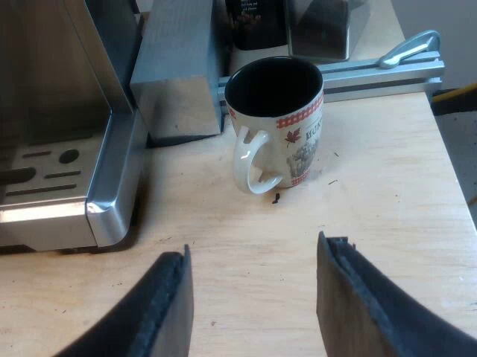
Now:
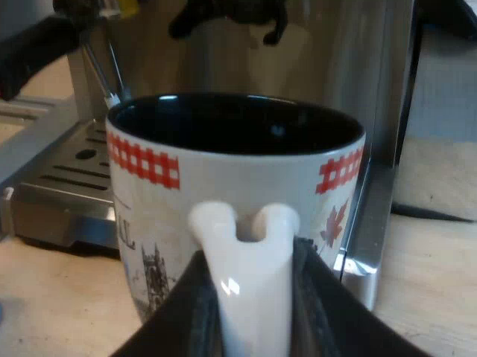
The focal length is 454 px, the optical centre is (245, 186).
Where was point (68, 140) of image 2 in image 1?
out of view
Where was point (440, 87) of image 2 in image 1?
[162, 29]
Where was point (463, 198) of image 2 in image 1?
[197, 121]
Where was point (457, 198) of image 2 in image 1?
[193, 121]
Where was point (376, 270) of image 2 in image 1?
[114, 202]
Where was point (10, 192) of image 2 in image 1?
out of view
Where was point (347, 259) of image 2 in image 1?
[88, 204]
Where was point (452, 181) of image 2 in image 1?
[183, 109]
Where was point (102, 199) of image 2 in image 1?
out of view
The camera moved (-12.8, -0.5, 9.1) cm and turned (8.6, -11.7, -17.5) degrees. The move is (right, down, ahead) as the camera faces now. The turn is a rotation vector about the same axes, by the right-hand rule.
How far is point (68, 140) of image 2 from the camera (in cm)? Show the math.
In image 1: out of view, so can't triangulate
Depth ≈ 48.8 cm
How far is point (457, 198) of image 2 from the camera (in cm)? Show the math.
In image 1: (193, 121)
Lens distortion: small
With the camera's turn undone = (193, 121) rotated by (-8.6, 11.7, 17.5) degrees = (296, 190)
Disparity in x = 296 − 457 = -161 px
Pixels from centre = 296 − 245 = 51 px
Depth = (focal length × move right − pixels from centre × move ahead) ÷ disparity = (454 × (-12.8) − 51 × 9.1) ÷ (-161) = (-5811.2 − 464.1) ÷ (-161) = -6275.3 ÷ (-161) = 39.0 cm
